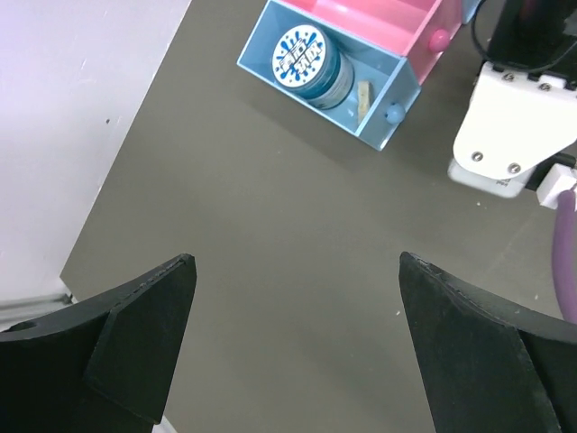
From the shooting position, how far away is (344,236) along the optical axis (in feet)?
1.254

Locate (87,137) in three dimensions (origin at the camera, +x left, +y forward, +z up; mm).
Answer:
(302, 512, 117)

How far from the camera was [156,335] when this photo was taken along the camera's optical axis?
0.362 feet

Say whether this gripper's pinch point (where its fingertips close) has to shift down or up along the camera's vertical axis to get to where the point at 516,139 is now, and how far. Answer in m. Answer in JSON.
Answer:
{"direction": "up", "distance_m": 0.060}

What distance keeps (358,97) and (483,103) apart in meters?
0.199

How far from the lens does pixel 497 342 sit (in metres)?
0.075

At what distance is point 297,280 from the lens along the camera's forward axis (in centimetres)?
40.4

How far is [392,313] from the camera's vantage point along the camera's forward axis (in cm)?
35.4

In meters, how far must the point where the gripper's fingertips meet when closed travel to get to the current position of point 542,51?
0.189

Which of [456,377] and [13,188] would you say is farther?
[13,188]

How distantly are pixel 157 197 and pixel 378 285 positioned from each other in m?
0.338

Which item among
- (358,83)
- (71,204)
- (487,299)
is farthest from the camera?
(71,204)

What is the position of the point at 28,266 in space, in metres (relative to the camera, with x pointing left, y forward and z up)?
(0.421, 0.554, -0.079)

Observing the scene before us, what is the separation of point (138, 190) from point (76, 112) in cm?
13.3

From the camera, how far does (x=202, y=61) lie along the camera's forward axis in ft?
1.615

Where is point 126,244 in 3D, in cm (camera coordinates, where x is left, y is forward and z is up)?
(25.5, 53.7, -4.1)

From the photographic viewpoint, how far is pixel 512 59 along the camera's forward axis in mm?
204

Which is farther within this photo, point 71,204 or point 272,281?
point 71,204

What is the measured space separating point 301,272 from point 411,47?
249 millimetres

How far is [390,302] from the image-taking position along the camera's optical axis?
356 mm

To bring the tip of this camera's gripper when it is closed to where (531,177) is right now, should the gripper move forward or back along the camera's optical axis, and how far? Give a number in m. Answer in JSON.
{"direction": "forward", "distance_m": 0.042}

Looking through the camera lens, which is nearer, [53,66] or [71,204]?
[53,66]

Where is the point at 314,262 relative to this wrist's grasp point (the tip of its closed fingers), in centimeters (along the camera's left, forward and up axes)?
(-2.3, 24.7, -3.1)

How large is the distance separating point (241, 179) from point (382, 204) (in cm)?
18.2

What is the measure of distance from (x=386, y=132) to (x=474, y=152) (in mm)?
167

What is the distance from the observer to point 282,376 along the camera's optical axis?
0.404m

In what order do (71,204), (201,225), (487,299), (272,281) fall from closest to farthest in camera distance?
(487,299)
(272,281)
(201,225)
(71,204)
